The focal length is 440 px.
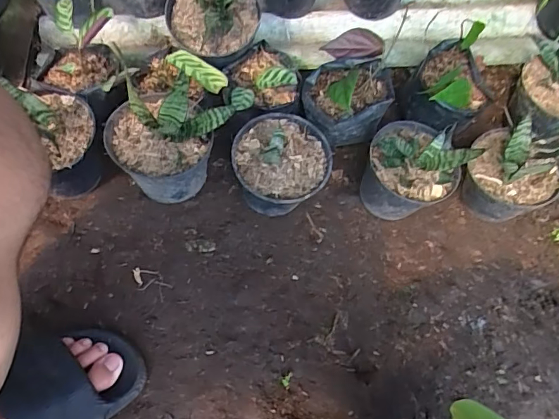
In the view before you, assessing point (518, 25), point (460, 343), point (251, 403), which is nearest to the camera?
point (251, 403)

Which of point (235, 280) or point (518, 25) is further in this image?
point (518, 25)

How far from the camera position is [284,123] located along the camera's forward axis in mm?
578

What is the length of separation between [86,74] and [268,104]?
0.262m

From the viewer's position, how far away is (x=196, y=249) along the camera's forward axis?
1.979 feet

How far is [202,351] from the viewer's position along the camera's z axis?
55.4 centimetres

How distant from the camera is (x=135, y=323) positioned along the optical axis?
1.831ft

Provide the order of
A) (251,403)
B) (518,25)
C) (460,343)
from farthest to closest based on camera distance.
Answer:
(518,25), (460,343), (251,403)

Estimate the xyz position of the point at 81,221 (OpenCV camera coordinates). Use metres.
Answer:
(-0.272, 0.016, 0.601)

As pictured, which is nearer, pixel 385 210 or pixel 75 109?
pixel 75 109

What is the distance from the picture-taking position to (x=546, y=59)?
0.649 meters

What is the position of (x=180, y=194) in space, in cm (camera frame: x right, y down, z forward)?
(-13.2, -2.0, 58.8)

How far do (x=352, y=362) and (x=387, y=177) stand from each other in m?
0.239

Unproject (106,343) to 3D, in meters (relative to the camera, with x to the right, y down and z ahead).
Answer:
(-0.209, 0.162, 0.528)

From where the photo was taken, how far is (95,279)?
57.9 cm

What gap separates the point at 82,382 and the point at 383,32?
0.712 meters

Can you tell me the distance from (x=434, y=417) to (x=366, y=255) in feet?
0.706

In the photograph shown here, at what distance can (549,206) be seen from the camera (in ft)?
2.184

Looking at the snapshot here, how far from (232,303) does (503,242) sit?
1.309 ft

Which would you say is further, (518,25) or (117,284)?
(518,25)

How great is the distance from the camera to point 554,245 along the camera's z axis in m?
0.645

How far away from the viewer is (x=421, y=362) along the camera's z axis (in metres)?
0.571

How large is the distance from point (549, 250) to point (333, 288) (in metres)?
0.319
